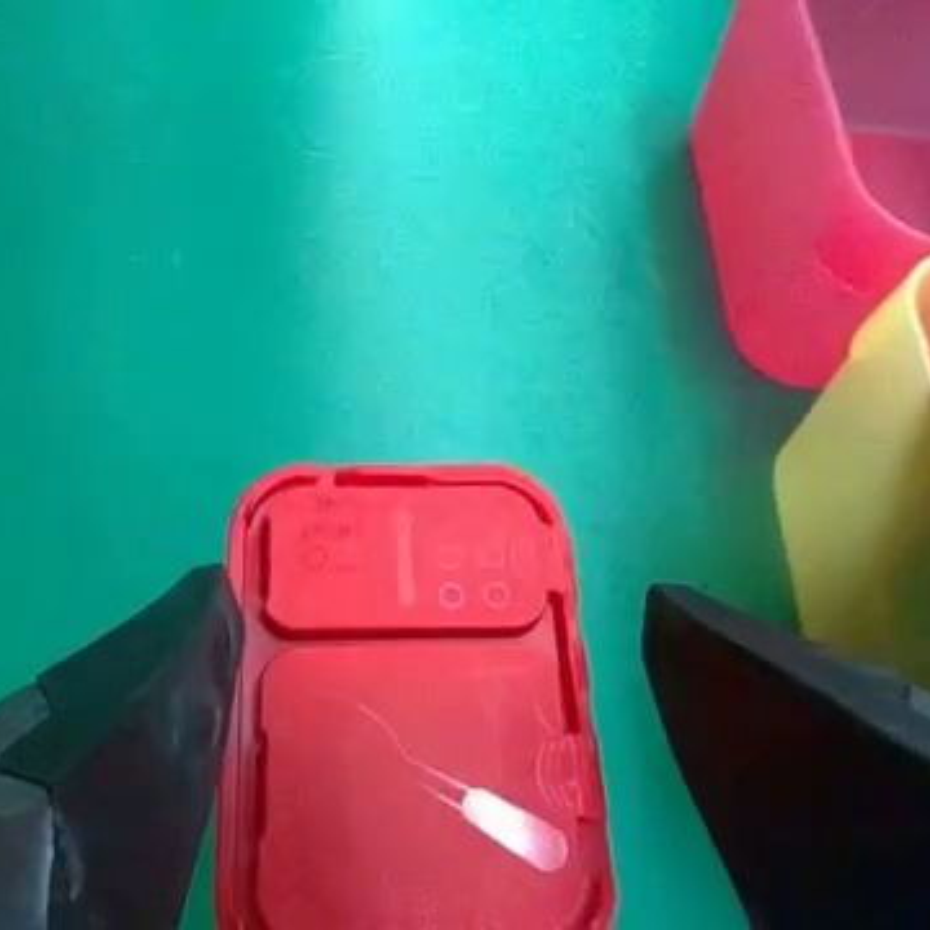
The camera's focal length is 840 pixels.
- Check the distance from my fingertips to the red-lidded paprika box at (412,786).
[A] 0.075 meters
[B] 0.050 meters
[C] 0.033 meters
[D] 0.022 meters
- D
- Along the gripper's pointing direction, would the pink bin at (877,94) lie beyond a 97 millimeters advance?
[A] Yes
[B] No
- A
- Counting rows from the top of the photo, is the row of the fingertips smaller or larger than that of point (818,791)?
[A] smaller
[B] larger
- A
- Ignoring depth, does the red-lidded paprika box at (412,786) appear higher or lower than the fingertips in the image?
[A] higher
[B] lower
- B
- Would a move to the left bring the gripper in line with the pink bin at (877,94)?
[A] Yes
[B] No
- B
